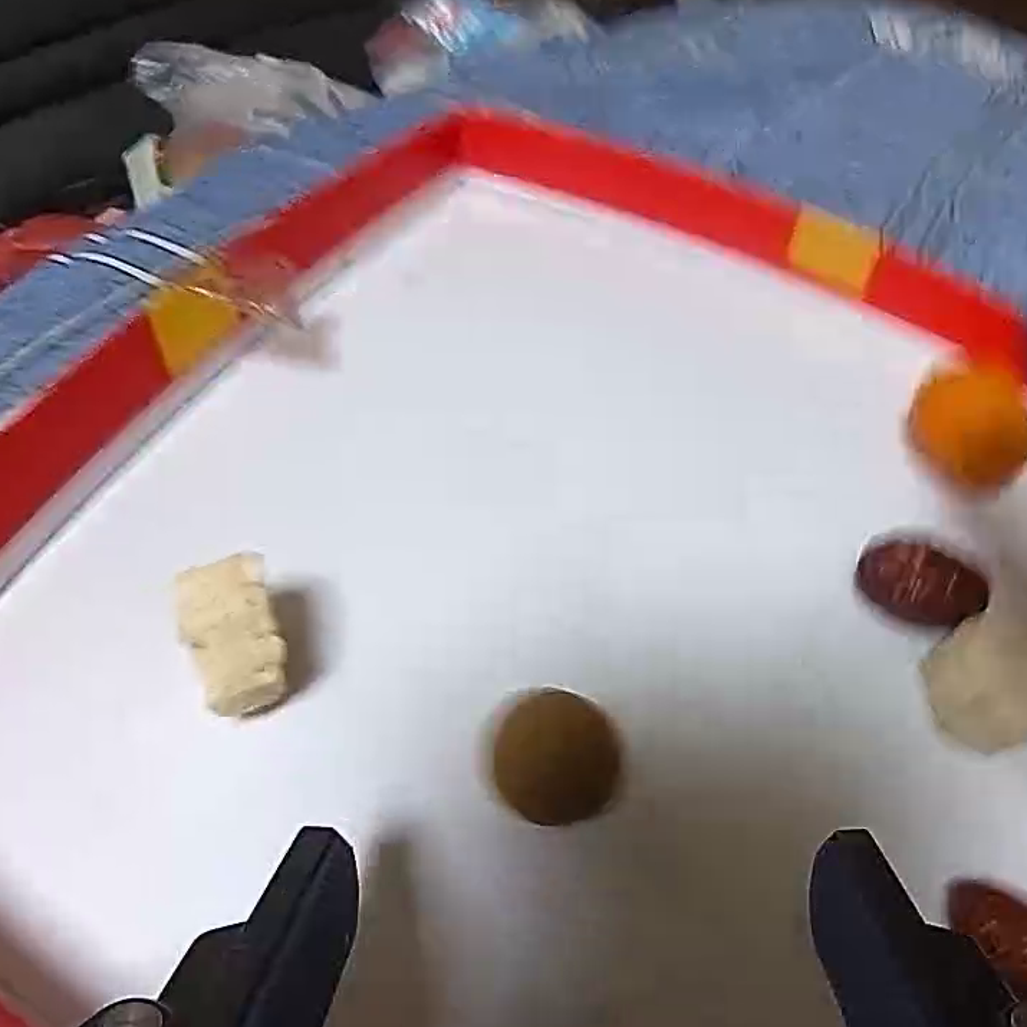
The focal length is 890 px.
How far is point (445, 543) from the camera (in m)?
0.176
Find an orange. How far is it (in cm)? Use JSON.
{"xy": [974, 425], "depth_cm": 18.5}
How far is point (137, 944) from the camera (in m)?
0.123
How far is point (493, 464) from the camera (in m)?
0.190
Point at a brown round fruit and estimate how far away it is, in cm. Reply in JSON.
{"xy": [558, 756], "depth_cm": 14.2}
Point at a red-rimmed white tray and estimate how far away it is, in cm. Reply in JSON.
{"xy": [622, 178], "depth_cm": 24.3}
